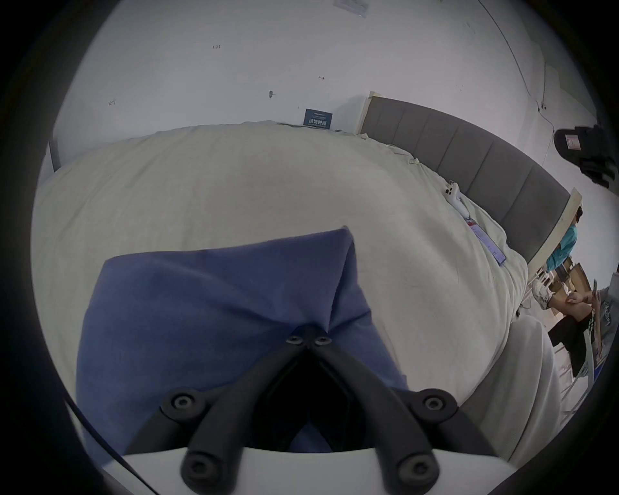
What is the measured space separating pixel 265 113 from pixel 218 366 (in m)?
1.125

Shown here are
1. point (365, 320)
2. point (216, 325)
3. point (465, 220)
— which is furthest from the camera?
point (465, 220)

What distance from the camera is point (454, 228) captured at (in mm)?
335

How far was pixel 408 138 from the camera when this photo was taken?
0.660 meters

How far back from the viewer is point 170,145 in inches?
14.45

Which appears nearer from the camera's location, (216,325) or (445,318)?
(216,325)

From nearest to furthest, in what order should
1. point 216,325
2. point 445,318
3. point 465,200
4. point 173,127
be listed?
1. point 216,325
2. point 445,318
3. point 465,200
4. point 173,127

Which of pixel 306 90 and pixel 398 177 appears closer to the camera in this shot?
pixel 398 177

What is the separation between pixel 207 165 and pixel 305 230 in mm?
246

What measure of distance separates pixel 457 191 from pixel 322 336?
0.602 metres

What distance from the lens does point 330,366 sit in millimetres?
70

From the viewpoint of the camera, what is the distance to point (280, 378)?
0.063 metres

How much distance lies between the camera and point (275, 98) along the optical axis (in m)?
0.780

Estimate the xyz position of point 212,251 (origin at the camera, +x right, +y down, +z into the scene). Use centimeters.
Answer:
(-8.4, 0.3, 14.5)

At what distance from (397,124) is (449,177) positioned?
40.4cm

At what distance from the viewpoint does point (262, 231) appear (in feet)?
0.666

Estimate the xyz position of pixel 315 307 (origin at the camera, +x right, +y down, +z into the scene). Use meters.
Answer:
(0.004, 0.042, 0.125)

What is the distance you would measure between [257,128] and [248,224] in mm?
620

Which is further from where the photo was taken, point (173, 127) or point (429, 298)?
point (173, 127)

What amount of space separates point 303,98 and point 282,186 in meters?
0.937

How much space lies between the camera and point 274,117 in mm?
861

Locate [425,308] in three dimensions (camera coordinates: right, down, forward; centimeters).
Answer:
(13.0, 6.9, 17.3)

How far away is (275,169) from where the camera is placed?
0.324m
